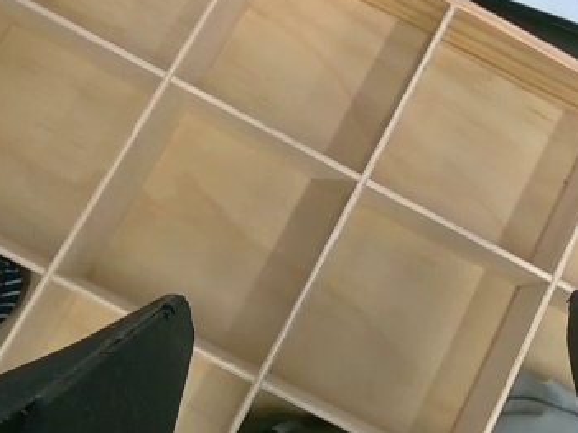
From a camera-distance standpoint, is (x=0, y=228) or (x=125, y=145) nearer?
(x=125, y=145)

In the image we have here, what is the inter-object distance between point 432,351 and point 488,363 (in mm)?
31

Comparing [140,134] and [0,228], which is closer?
[140,134]

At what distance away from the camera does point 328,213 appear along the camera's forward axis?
1.189 ft

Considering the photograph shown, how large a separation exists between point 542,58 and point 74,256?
261mm

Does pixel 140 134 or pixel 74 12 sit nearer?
pixel 140 134

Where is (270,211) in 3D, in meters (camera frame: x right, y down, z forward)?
(-0.009, -0.003, 0.364)

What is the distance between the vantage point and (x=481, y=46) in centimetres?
35.4

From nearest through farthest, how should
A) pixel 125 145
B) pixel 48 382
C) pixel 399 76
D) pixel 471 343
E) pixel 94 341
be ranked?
pixel 48 382, pixel 94 341, pixel 125 145, pixel 471 343, pixel 399 76

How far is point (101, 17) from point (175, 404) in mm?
297

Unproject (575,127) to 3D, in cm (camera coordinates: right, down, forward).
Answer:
(17.1, -5.3, 36.6)

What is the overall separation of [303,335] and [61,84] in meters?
0.193

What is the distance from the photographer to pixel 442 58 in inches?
14.72

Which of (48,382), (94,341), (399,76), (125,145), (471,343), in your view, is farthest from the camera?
(399,76)

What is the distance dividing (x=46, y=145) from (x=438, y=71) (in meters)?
0.224

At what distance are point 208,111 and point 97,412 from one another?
0.259 metres

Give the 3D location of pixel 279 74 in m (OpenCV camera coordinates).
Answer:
(-0.005, -0.082, 0.376)

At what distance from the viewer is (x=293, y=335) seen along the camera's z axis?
35.2cm

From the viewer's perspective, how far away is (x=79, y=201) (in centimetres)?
36.6

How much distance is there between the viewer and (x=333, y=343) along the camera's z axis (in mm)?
351

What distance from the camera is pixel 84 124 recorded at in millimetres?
372

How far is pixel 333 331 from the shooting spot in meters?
0.352

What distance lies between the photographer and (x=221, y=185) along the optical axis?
36.6cm
